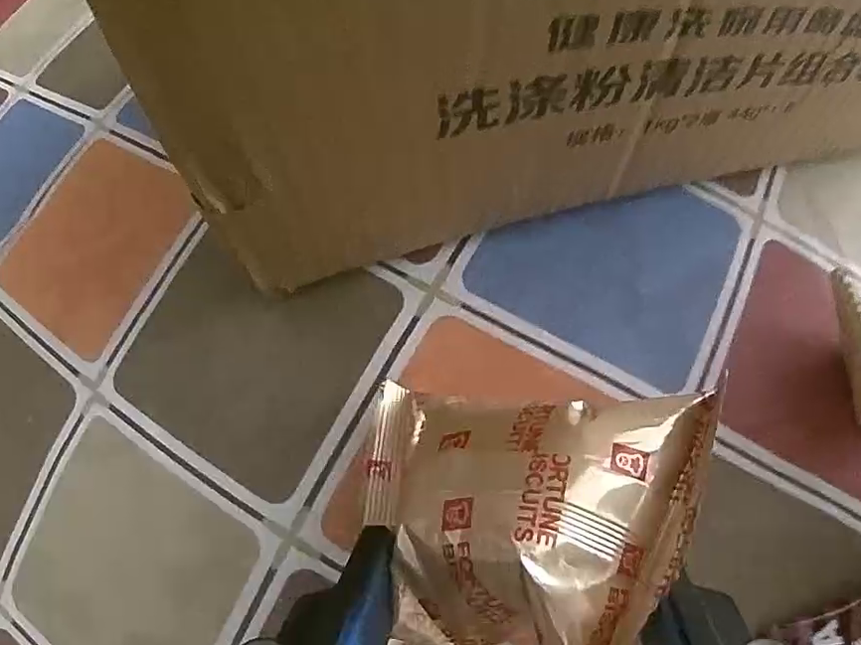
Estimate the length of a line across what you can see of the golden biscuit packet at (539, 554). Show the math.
True size ≈ 5.1 cm
Edge pixels: (397, 550), (683, 559)
Size in pixels = √((683 − 397)² + (559 − 550)²) = 286 px
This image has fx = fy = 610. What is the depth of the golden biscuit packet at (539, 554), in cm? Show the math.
Distance from the camera = focal length × true size ÷ size in pixels = 610 × 5.1 ÷ 286 = 10.9 cm
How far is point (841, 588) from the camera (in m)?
0.146
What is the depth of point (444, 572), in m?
0.102
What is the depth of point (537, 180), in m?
0.148
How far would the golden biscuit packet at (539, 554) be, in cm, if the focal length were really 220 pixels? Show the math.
Distance from the camera = focal length × true size ÷ size in pixels = 220 × 5.1 ÷ 286 = 3.9 cm
